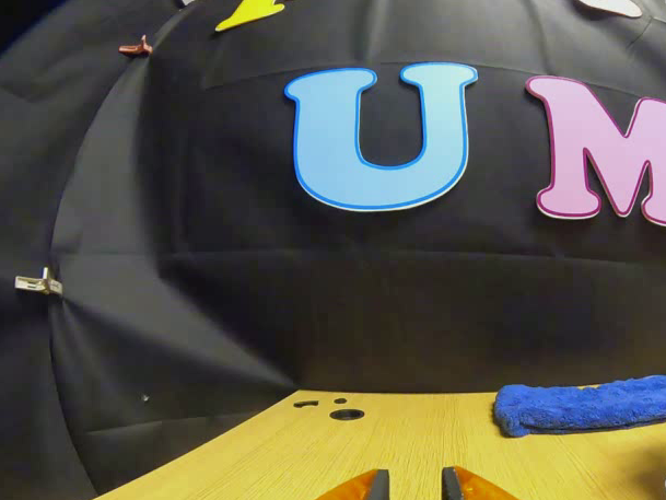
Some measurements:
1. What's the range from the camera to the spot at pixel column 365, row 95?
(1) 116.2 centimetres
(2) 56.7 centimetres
2
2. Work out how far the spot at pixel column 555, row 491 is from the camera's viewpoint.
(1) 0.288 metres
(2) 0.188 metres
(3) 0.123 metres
2
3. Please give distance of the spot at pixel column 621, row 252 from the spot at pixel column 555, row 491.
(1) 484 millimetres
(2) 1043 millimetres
1
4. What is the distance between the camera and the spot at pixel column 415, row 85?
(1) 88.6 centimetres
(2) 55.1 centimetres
2
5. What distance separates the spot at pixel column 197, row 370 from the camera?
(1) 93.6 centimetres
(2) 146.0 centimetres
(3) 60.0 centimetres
3
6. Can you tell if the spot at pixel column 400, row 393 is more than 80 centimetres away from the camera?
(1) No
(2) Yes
1
